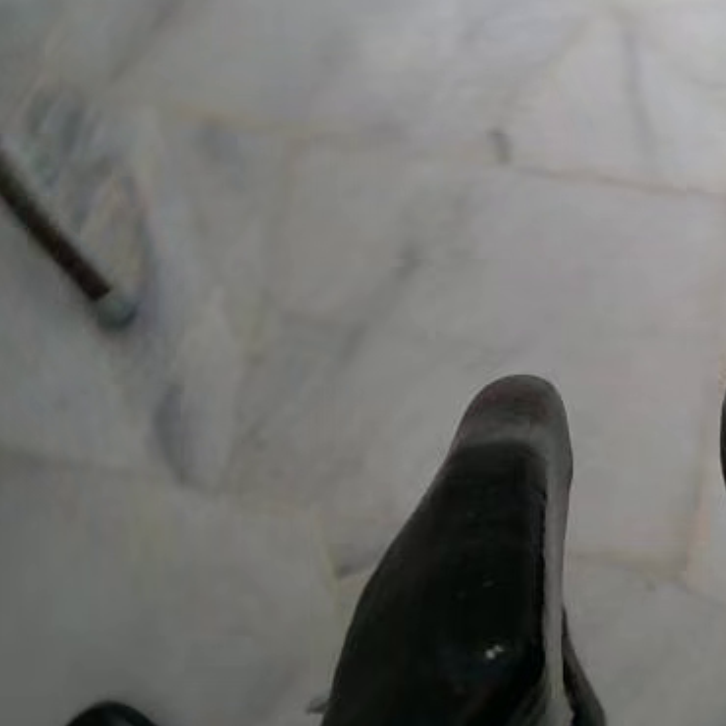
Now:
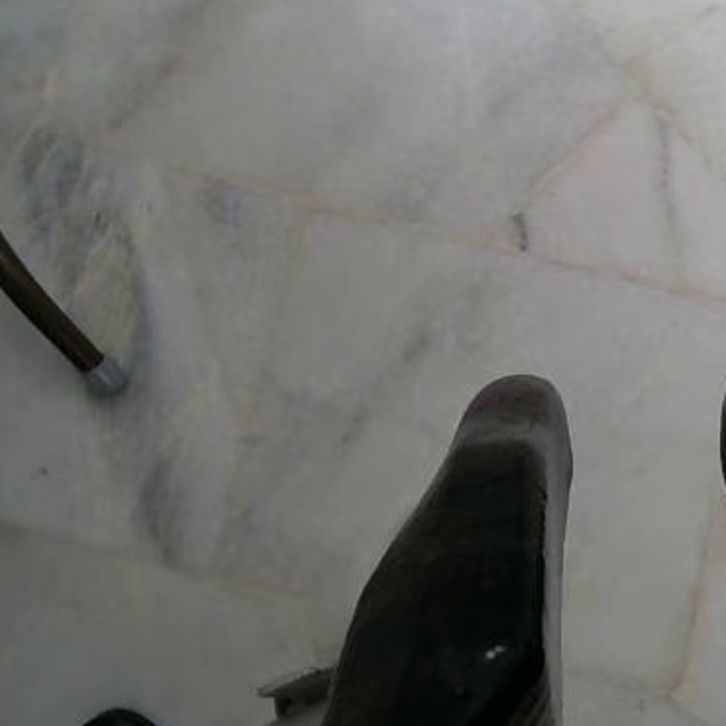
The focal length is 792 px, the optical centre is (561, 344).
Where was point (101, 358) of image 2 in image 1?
[109, 291]
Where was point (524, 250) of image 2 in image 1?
[504, 162]
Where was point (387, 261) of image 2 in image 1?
[376, 182]
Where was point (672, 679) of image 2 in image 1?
[676, 558]
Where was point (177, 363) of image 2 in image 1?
[182, 292]
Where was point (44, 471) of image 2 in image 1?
[61, 403]
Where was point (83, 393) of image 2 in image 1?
[94, 327]
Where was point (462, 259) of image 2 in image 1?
[447, 175]
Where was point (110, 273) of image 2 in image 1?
[115, 214]
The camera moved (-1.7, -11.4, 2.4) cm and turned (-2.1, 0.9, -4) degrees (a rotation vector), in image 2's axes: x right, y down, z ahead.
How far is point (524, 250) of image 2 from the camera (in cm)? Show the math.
Same point in image 1: (504, 162)
Lens distortion: small
Corrected for the turn = (504, 162) rotated by (2.1, -0.9, 4) degrees = (505, 127)
Parallax in y = 127 − 250 = -123 px
Pixels from centre = 127 − 344 = -217 px
Depth = (focal length × move down − pixels from centre × move ahead) / parallax = (792 × (-11.4) − (-217) × 2.4) / (-123) = (-9028.8 − (-520.8)) / (-123) = -8508 / (-123) = 69.2 cm
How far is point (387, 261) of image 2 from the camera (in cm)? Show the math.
Same point in image 1: (376, 182)
Lens distortion: small
Corrected for the turn = (376, 182) rotated by (2.1, -0.9, 4) degrees = (374, 138)
Parallax in y = 138 − 261 = -123 px
Pixels from centre = 138 − 344 = -206 px
Depth = (focal length × move down − pixels from centre × move ahead) / parallax = (792 × (-11.4) − (-206) × 2.4) / (-123) = (-9028.8 − (-494.4)) / (-123) = -8534.4 / (-123) = 69.4 cm
